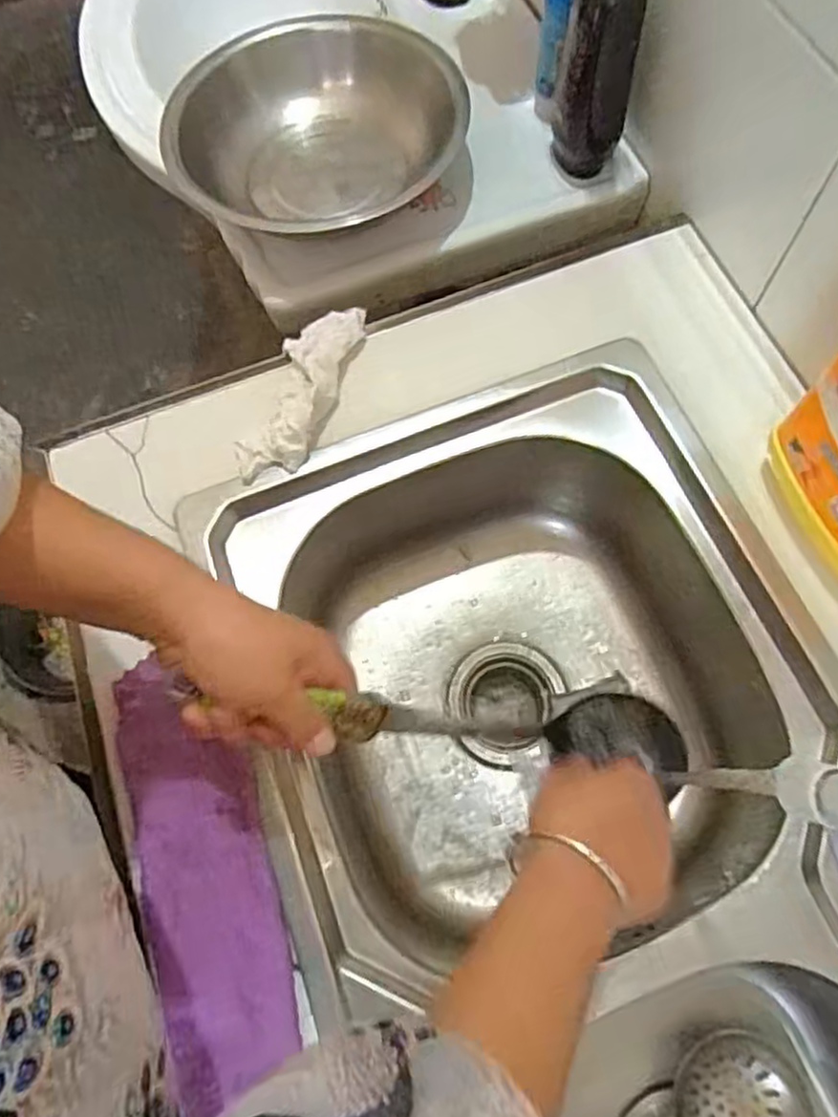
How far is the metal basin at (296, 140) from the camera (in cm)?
70.5
